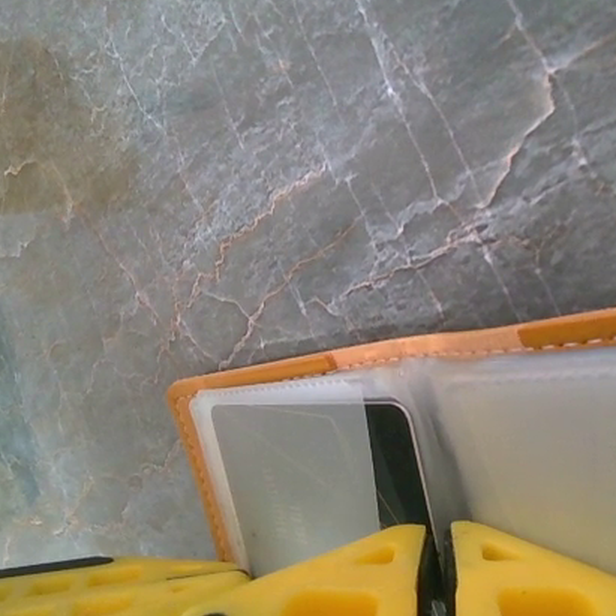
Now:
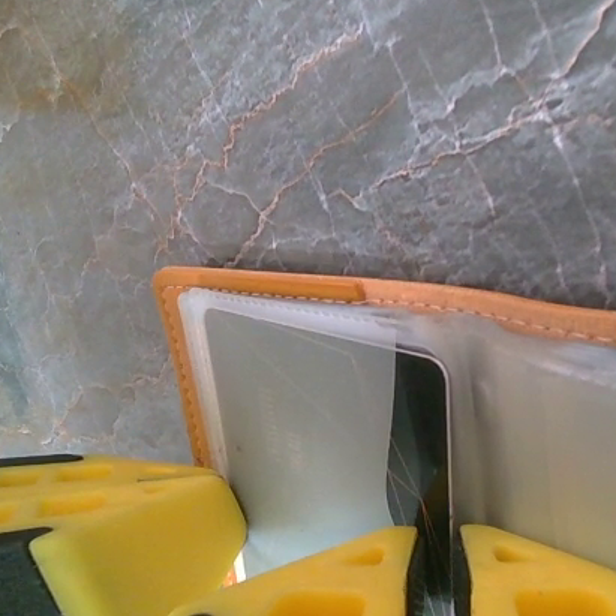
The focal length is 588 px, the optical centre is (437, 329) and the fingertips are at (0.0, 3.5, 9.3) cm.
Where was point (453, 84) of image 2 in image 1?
[401, 212]
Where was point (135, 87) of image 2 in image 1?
[137, 212]
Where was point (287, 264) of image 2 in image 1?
[273, 359]
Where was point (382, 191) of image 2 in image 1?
[350, 298]
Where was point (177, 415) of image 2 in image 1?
[182, 502]
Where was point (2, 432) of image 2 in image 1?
[15, 524]
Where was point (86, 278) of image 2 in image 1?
[95, 376]
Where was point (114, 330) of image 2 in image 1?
[122, 423]
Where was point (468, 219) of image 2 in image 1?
[422, 322]
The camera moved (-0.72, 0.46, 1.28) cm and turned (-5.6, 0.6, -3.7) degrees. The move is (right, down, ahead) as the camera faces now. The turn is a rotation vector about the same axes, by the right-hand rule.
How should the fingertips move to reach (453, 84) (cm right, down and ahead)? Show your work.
Same point in image 1: (401, 212)
Lens distortion: small
With the camera's turn undone = (401, 212) rotated by (5.6, -0.6, 3.7) degrees = (404, 148)
Disparity in y = 148 - 84 = 64 px
Pixels from centre = 148 - 329 = -181 px
Depth = (focal length · move down - pixels from centre · move ahead) / disparity = (588 · 0.46 - (-181) · 1.28) / 64 = (270.48 - (-231.68)) / 64 = 502.16 / 64 = 7.8 cm
Right of the camera = (x - centre x) · depth / focal length = (453 - 437) · 7.8 / 588 = 0.2 cm
Down from the camera = (y - centre y) · depth / focal length = (84 - 329) · 7.8 / 588 = -3.2 cm
Offset = (right, down, depth) - fingertips = (0.2, -3.2, 7.8) - (0.0, 3.5, 9.3) = (0.2, -6.7, -1.5) cm
Between the fingers? no
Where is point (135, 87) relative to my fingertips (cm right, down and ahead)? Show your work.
Same point in image 1: (137, 212)
Lens distortion: small
With the camera's turn undone = (137, 212) rotated by (5.6, -0.6, 3.7) degrees = (131, 130)
Disparity in y = 130 - 87 = 43 px
Pixels from centre = 130 - 329 = -199 px
Depth = (focal length · move down - pixels from centre · move ahead) / disparity = (588 · 0.46 - (-199) · 1.28) / 43 = (270.48 - (-254.72)) / 43 = 525.2 / 43 = 12.2 cm
Right of the camera = (x - centre x) · depth / focal length = (135 - 437) · 12.2 / 588 = -6.3 cm
Down from the camera = (y - centre y) · depth / focal length = (87 - 329) · 12.2 / 588 = -5.0 cm
Offset = (right, down, depth) - fingertips = (-6.3, -5.0, 12.2) - (0.0, 3.5, 9.3) = (-6.3, -8.5, 2.9) cm
Between the fingers? no
